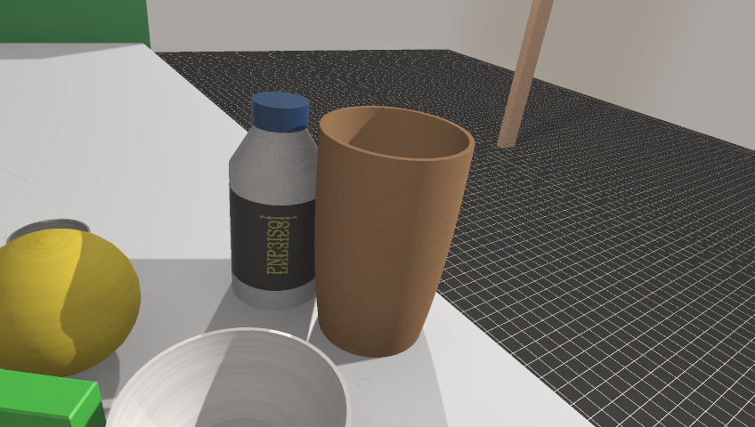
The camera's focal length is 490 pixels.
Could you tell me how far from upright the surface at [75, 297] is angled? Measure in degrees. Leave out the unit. 38
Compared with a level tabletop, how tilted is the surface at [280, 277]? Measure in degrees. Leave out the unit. 90
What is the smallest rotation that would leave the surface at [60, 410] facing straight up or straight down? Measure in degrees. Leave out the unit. 1
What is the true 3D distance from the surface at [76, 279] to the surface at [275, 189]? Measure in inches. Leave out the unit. 3.8
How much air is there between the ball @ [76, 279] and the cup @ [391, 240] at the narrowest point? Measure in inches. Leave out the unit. 3.4
